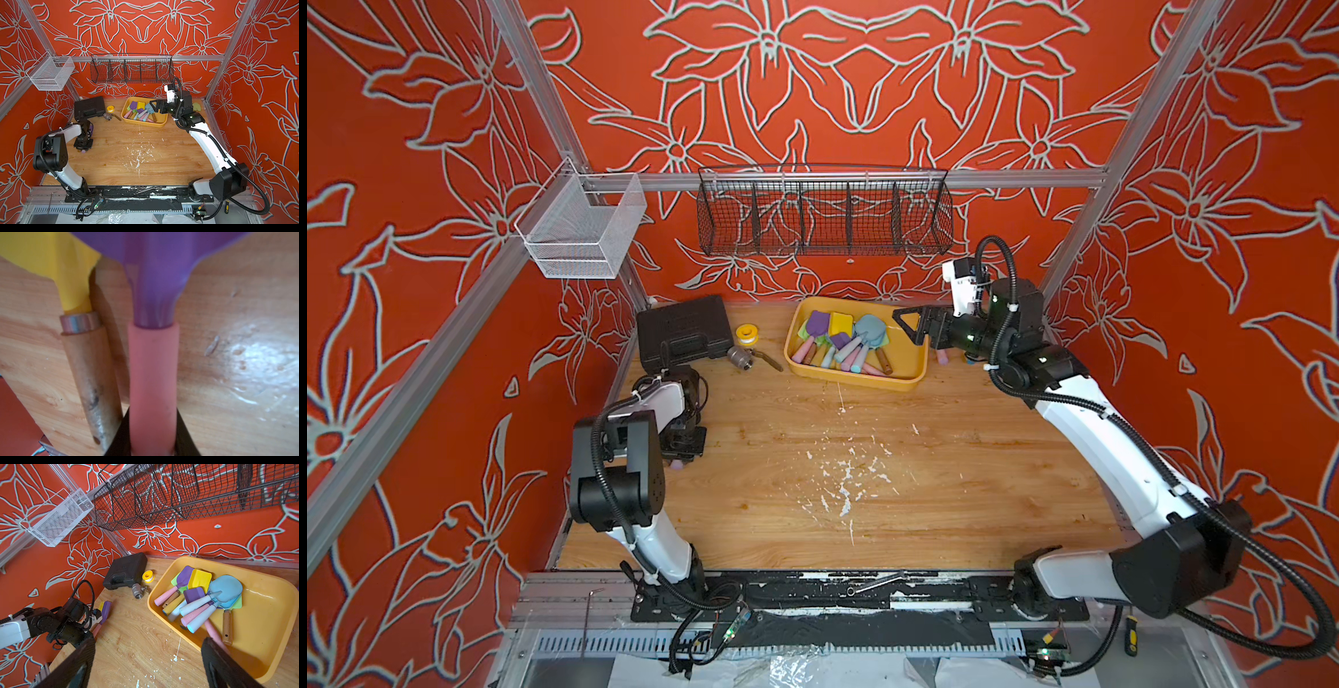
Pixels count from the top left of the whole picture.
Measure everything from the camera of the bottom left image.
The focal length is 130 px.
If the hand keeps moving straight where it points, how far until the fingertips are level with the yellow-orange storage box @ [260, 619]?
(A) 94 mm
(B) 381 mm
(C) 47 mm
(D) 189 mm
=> (D) 189 mm
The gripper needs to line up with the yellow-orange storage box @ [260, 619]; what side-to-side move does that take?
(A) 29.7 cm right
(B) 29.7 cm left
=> (A) 29.7 cm right
